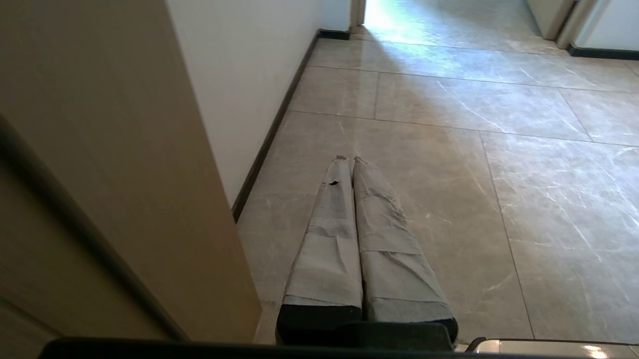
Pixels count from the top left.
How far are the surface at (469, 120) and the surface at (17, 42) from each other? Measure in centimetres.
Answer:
The distance from the surface at (469, 120) to the surface at (17, 42) is 135.9 cm.
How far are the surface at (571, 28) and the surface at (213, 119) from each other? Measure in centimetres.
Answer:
The distance from the surface at (571, 28) to the surface at (213, 119) is 196.1 cm.
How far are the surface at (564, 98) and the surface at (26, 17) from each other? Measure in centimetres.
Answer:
The distance from the surface at (564, 98) to the surface at (26, 17) is 176.5 cm.
